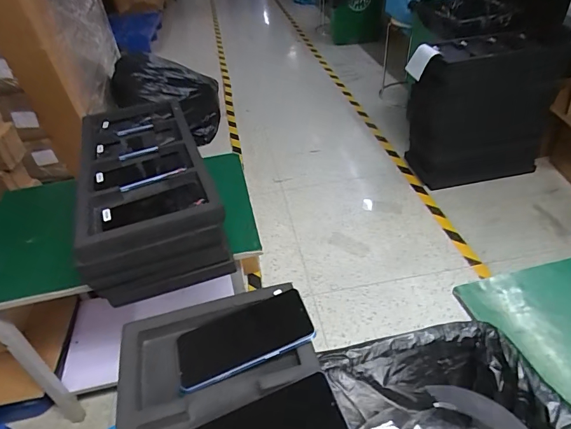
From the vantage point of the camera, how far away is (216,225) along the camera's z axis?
61.5 cm

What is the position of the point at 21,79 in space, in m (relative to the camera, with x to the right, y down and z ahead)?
(-0.984, -0.502, 1.469)

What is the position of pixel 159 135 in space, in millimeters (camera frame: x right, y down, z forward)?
(-270, -170, 847)

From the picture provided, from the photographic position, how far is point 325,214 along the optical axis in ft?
5.207

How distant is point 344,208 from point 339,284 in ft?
1.352

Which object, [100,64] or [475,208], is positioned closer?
[475,208]

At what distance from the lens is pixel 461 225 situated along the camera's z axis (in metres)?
1.461

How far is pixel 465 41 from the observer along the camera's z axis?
148.6 centimetres

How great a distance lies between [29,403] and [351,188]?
4.423 feet

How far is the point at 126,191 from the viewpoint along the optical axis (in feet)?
2.273

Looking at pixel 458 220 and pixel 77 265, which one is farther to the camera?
pixel 458 220

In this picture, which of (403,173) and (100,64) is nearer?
(403,173)

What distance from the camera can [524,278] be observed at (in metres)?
0.654

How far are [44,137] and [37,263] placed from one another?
105.4 cm

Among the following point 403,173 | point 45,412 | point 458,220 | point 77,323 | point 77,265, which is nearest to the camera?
point 77,265

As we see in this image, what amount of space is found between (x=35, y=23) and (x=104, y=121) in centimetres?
78.0

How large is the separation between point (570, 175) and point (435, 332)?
1.557 m

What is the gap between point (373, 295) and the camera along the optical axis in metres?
1.270

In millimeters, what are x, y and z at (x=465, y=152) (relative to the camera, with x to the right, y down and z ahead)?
(714, -246, 1563)

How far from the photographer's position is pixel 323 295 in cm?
128.4

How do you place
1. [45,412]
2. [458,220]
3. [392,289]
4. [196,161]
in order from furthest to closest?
[458,220] → [392,289] → [45,412] → [196,161]

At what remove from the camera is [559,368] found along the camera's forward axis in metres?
0.552

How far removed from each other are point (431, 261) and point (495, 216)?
0.323 metres
